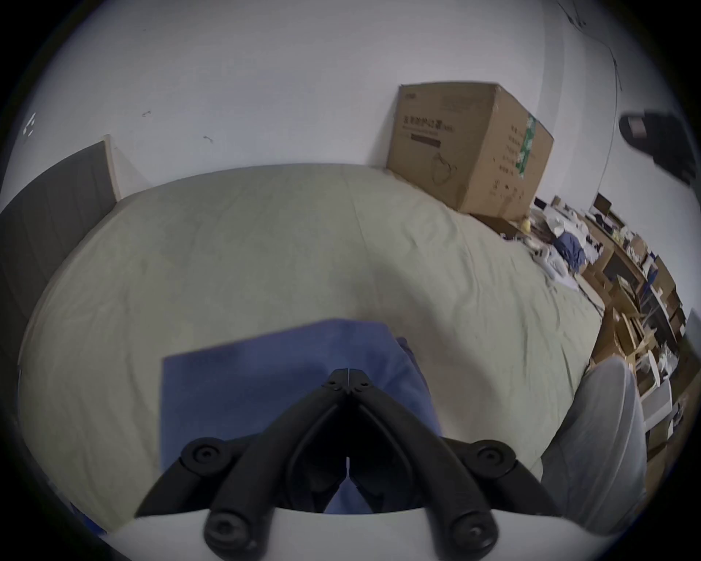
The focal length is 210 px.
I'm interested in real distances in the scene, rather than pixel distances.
The estimated distance from point (251,410) to point (498,247) is 63 cm.
The photo places point (374,266) at a depth of 33 cm.
From the viewpoint of this photo, point (182,190) is 55 cm away.
The range from the camera to point (498,247) is 48 cm.
Relative to the camera, point (393,114) sits at a depth of 85 cm.
Point (264,161) is at a depth of 83 cm.
The z-distance from the camera to point (251,410) is 15 cm.
In the real scene, point (264,161) and point (182,190) are separated by 43 cm, point to point.
